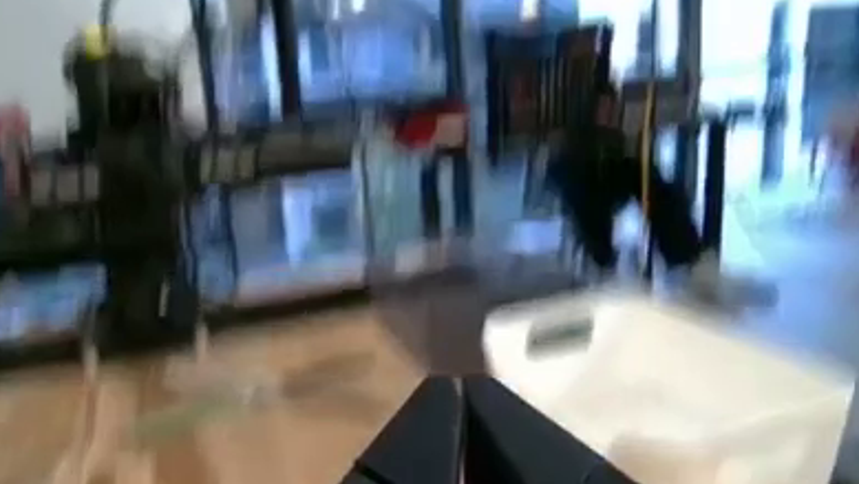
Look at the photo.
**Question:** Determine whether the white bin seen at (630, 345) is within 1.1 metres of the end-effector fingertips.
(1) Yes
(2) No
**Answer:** (1) Yes

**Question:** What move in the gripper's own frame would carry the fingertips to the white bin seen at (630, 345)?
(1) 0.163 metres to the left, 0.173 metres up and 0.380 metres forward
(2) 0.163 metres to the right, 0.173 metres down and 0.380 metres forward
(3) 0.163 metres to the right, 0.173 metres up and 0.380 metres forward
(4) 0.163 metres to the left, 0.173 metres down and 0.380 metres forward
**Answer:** (2) 0.163 metres to the right, 0.173 metres down and 0.380 metres forward

